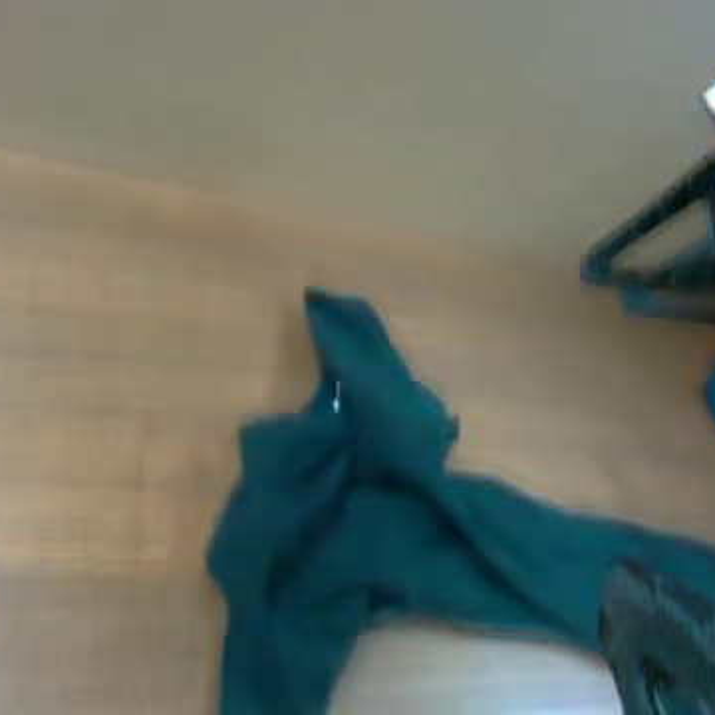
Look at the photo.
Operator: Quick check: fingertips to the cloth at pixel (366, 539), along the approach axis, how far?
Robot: Around 21.5 centimetres
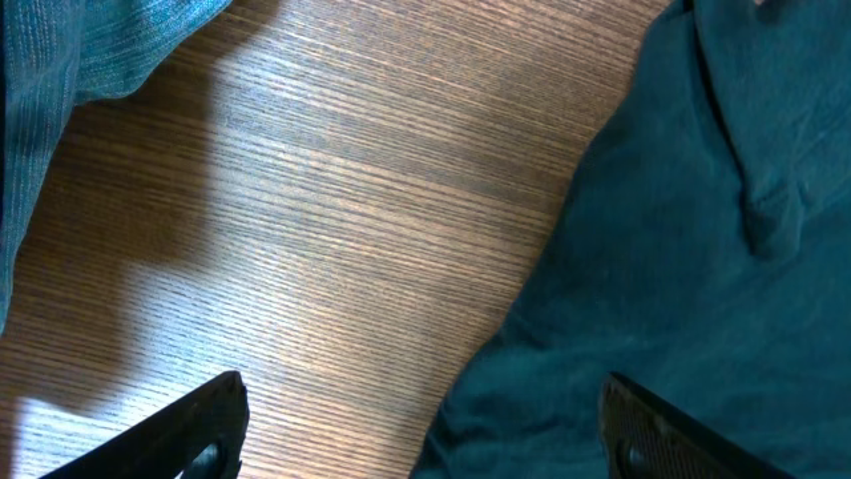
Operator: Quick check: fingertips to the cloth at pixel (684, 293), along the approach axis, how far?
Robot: Around 6.9 centimetres
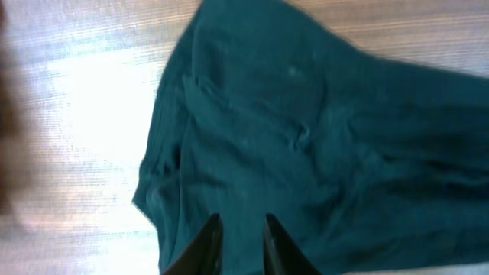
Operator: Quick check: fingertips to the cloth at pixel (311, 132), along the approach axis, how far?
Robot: Around 10.1 centimetres
